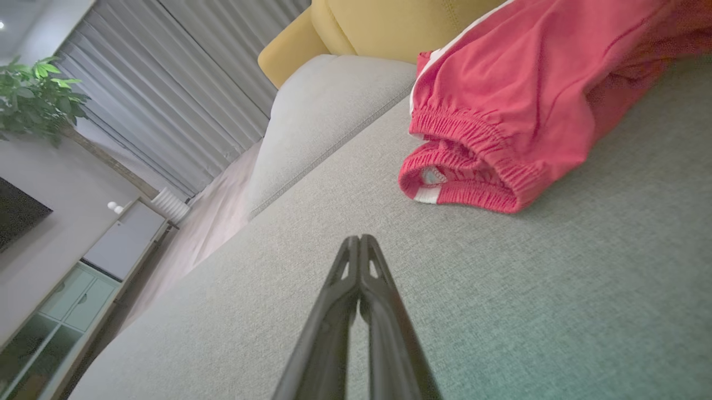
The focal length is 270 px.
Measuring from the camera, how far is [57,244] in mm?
2057

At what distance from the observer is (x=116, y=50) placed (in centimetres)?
278.1

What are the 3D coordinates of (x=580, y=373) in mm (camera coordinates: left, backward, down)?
(-91, -108, 62)

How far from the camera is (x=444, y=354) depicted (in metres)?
0.140

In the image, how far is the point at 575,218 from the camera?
0.469 feet

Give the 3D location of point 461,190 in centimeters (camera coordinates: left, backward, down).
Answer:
(-7.1, -18.6, -2.1)

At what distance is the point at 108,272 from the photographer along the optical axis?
201.8 cm

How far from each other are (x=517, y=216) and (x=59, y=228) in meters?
3.211

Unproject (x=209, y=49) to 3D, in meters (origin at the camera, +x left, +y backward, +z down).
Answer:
(1.646, -2.998, -1.940)

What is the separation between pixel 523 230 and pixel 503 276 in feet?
0.099

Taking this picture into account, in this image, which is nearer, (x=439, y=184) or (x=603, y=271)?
(x=603, y=271)

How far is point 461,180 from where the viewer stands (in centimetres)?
19.1

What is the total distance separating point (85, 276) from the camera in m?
1.857

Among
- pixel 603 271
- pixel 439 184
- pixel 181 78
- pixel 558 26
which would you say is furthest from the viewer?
pixel 181 78

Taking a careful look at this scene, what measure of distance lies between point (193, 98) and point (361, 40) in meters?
2.972

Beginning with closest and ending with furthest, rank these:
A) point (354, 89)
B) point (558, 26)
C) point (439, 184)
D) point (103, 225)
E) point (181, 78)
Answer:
point (558, 26) → point (439, 184) → point (354, 89) → point (103, 225) → point (181, 78)

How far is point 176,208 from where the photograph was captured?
3120 mm

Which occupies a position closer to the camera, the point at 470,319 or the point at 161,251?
the point at 470,319

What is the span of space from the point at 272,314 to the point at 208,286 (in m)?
0.169

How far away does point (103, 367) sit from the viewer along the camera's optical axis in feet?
1.396

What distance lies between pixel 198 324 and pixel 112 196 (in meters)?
3.387

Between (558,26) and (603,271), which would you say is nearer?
(603,271)

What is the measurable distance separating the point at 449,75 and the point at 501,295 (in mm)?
159
